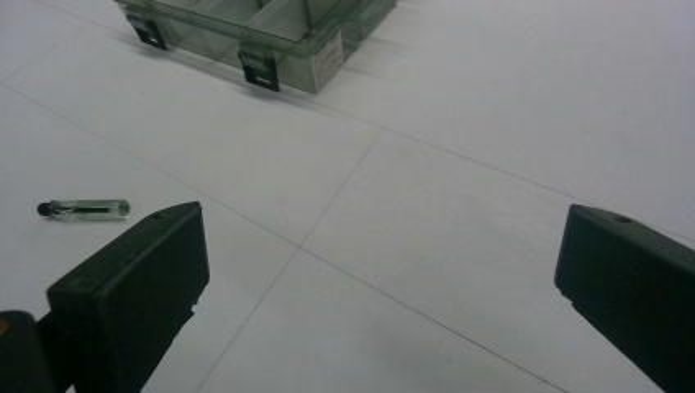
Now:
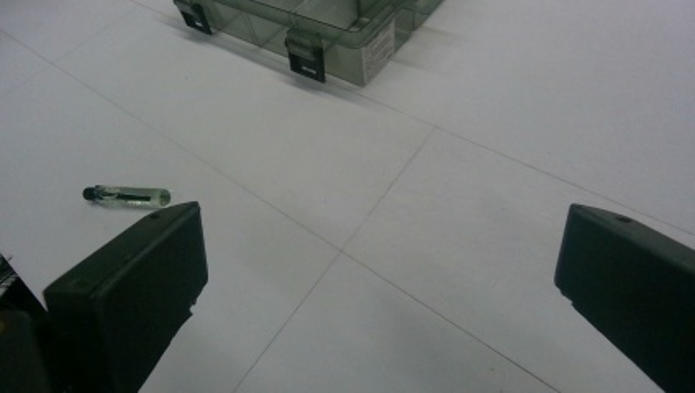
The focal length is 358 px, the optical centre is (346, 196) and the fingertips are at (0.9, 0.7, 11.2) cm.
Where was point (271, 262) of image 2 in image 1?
[231, 262]
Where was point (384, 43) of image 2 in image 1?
[332, 53]
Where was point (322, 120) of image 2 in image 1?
[277, 127]
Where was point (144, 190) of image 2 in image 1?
[102, 202]
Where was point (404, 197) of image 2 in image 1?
[356, 193]
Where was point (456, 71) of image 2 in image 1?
[401, 76]
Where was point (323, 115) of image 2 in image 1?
[279, 122]
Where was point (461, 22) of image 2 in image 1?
[404, 32]
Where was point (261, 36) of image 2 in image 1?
[216, 50]
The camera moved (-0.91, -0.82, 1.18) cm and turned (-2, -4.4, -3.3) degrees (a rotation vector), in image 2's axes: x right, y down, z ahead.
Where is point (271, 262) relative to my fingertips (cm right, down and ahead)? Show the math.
Same point in image 1: (231, 262)
Lens distortion: small
Without the rotation = (231, 262) rotated by (2, 4.4, 3.3) degrees = (258, 242)
Disparity in y = 242 - 262 = -20 px
Pixels from centre = 242 - 196 = 46 px
Depth = (focal length * move down - pixels from centre * move ahead) / disparity = (358 * (-0.82) - 46 * 1.18) / (-20) = (-293.56 - 54.28) / (-20) = -347.84 / (-20) = 17.4 cm
Right of the camera = (x - centre x) * depth / focal length = (271 - 346) * 17.4 / 358 = -3.6 cm
Down from the camera = (y - centre y) * depth / focal length = (262 - 196) * 17.4 / 358 = 3.2 cm
Offset = (right, down, depth) - fingertips = (-3.6, 3.2, 17.4) - (0.9, 0.7, 11.2) = (-4.5, 2.5, 6.2) cm
Between the fingers? no
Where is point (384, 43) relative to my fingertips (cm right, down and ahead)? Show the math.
Same point in image 1: (332, 53)
Lens distortion: small
Without the rotation = (332, 53) rotated by (2, 4.4, 3.3) degrees = (368, 38)
Disparity in x = 368 - 384 = -16 px
Pixels from centre = 368 - 346 = 22 px
Depth = (focal length * move right - pixels from centre * move ahead) / disparity = (358 * (-0.91) - 22 * 1.18) / (-16) = (-325.78 - 25.96) / (-16) = -351.74 / (-16) = 22.0 cm
Right of the camera = (x - centre x) * depth / focal length = (384 - 346) * 22.0 / 358 = 2.3 cm
Down from the camera = (y - centre y) * depth / focal length = (43 - 196) * 22.0 / 358 = -9.4 cm
Offset = (right, down, depth) - fingertips = (2.3, -9.4, 22.0) - (0.9, 0.7, 11.2) = (1.4, -10.1, 10.8) cm
Between the fingers? no
